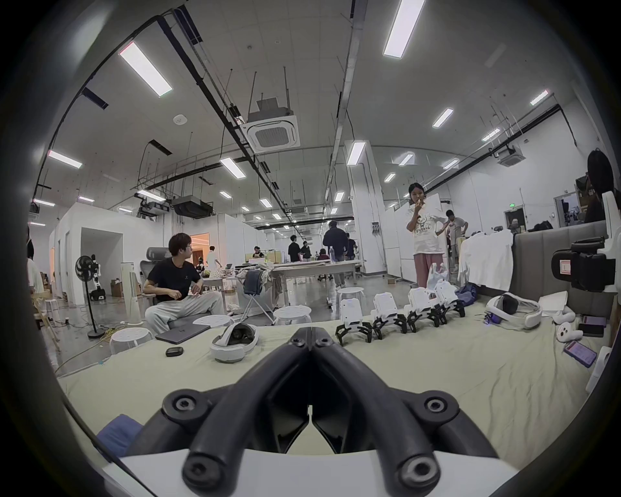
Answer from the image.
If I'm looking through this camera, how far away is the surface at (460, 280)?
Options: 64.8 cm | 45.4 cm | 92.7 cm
92.7 cm
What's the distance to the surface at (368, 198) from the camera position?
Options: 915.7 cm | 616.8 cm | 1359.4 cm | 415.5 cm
616.8 cm
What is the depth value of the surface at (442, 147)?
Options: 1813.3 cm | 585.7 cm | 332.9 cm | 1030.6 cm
585.7 cm
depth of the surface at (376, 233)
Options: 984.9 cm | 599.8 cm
599.8 cm
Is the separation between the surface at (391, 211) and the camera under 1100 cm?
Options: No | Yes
Yes
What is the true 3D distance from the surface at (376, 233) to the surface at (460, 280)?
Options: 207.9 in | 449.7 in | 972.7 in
207.9 in
